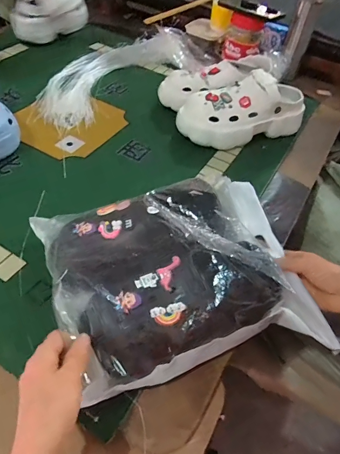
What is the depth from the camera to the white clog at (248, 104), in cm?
70.1
